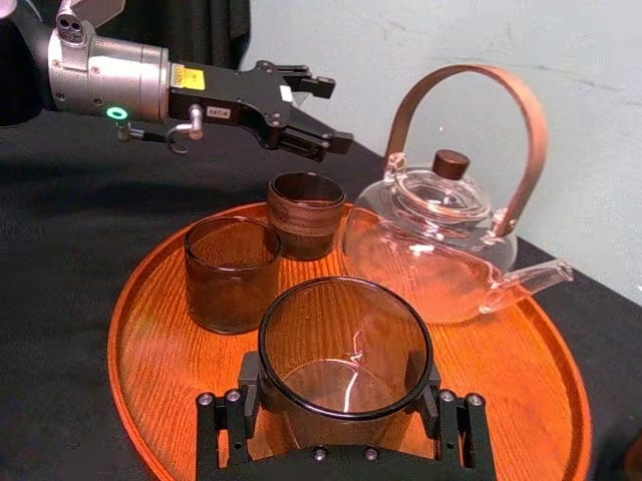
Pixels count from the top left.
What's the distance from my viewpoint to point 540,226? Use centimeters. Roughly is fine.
48 centimeters

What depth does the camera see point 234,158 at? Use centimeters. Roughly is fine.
57 centimeters

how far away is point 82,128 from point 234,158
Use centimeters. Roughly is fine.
24 centimeters

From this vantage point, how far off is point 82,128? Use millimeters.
583 millimeters

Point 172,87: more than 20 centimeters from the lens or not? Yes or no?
yes

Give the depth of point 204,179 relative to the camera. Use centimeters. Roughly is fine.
50 centimeters

